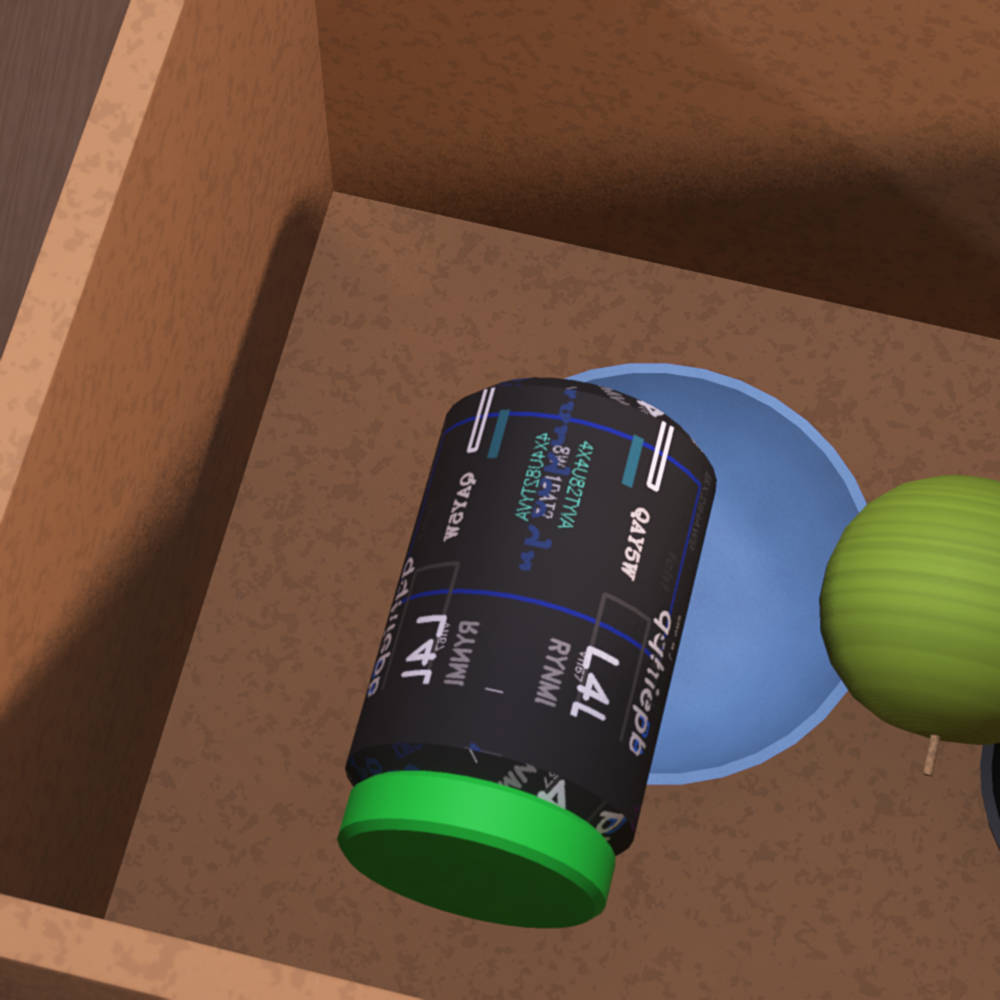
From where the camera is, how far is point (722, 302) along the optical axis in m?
0.792

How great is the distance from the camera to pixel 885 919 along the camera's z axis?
71.9cm

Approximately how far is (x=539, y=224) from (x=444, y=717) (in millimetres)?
211

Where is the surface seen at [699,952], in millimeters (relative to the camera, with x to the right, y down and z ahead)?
(53, 121, 714)

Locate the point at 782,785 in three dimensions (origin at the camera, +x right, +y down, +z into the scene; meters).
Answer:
(0.077, 0.078, 0.733)

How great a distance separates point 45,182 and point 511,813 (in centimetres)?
101.4

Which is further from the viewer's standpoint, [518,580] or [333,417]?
[333,417]

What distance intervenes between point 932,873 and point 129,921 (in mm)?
216

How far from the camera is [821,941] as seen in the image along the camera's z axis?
0.716 metres

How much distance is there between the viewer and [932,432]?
77.6 centimetres

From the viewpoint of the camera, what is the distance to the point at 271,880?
0.721 meters

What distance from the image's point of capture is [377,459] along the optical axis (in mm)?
771

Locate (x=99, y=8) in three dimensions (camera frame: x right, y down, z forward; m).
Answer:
(-0.241, -0.296, 1.614)

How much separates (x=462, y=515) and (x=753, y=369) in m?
0.155

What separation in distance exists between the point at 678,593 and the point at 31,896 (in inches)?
6.84

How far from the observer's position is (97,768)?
2.184ft

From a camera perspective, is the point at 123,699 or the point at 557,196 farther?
the point at 557,196

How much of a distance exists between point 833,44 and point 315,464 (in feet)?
0.648

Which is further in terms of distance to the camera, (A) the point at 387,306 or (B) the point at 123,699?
(A) the point at 387,306

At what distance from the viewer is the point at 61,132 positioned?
1.580m

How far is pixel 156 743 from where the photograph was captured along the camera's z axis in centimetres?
73.2
